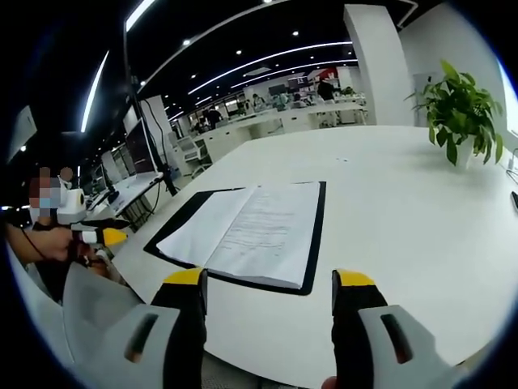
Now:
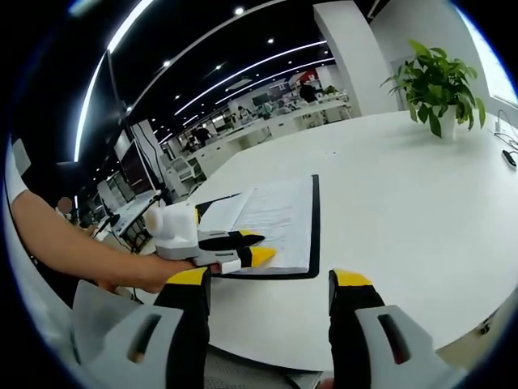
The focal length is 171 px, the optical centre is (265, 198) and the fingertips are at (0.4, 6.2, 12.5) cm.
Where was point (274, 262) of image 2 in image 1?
[269, 272]
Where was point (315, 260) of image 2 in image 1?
[310, 276]
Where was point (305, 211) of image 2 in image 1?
[307, 220]
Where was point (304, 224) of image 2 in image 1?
[304, 235]
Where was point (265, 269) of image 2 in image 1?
[260, 278]
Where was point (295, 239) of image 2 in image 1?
[293, 249]
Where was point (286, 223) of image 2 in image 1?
[286, 230]
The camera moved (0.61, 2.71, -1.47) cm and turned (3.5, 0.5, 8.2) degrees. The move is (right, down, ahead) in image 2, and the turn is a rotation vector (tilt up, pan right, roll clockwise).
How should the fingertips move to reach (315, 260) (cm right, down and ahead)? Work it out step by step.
Same point in image 1: (310, 276)
Lens distortion: too large to triangulate
Estimated depth ~ 24.1 cm
Right of the camera ~ 7.5 cm
Down from the camera ~ 9.5 cm
From the fingertips = (right, down, depth) - fingertips = (7.5, 9.5, 24.1) - (0.4, 6.2, 12.5) = (7.1, 3.3, 11.6) cm
Is that point where the fingertips would close? no
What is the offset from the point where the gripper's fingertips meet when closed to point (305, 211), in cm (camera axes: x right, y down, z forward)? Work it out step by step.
Same point in image 1: (307, 220)
Lens distortion: too large to triangulate
Estimated depth ~ 34.4 cm
Right of the camera = (x - centre x) * depth / focal length = (305 - 265) * 34.4 / 171 = 8.0 cm
Down from the camera = (y - centre y) * depth / focal length = (211 - 198) * 34.4 / 171 = 2.6 cm
From the fingertips = (right, down, depth) - fingertips = (8.0, 2.6, 34.4) - (0.4, 6.2, 12.5) = (7.6, -3.6, 21.9) cm
Is that point where the fingertips would close? no
